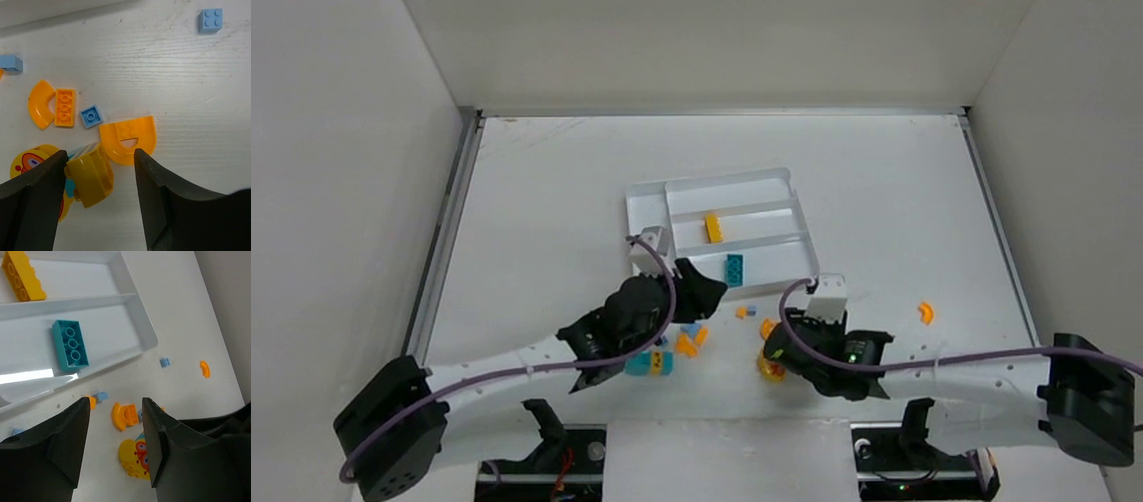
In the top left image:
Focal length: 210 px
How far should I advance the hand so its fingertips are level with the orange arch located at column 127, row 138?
27 mm
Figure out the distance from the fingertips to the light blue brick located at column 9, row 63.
110 mm
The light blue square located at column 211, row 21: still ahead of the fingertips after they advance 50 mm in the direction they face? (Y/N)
Y
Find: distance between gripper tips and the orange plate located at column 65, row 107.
59 mm
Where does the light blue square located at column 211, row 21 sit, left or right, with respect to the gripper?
Right
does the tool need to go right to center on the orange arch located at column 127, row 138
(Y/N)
Y
